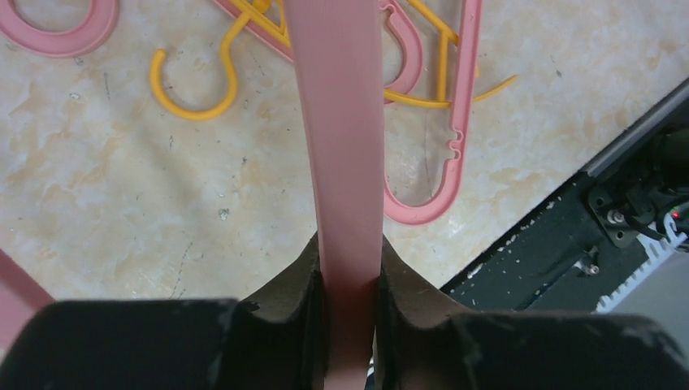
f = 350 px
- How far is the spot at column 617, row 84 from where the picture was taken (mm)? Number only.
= 330
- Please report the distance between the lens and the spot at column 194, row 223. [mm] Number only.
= 265
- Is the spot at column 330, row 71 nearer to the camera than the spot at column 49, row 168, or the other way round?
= spot at column 330, row 71
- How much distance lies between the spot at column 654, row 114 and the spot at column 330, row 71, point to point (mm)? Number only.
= 403
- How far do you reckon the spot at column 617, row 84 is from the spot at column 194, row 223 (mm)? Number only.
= 398
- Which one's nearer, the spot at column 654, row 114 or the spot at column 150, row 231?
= spot at column 150, row 231
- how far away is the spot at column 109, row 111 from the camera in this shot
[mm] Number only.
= 247
